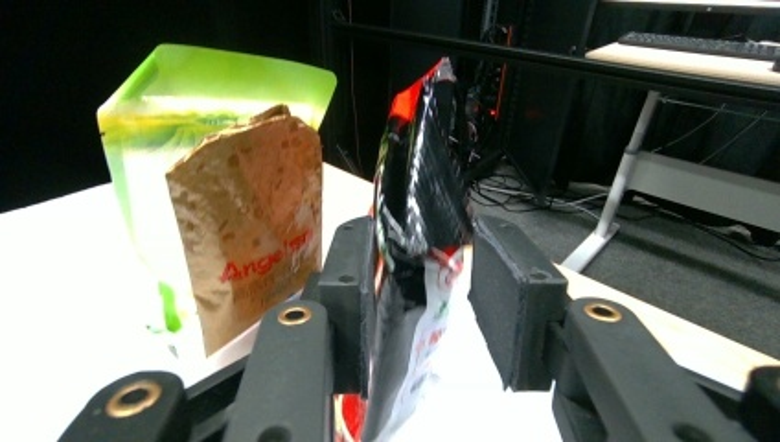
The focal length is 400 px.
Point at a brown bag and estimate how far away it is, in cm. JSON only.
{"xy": [245, 185], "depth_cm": 20.2}
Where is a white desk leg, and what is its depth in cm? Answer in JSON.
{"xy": [578, 260], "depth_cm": 146.1}
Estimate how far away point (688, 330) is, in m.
0.35
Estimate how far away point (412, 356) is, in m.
0.11
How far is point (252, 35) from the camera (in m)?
1.31
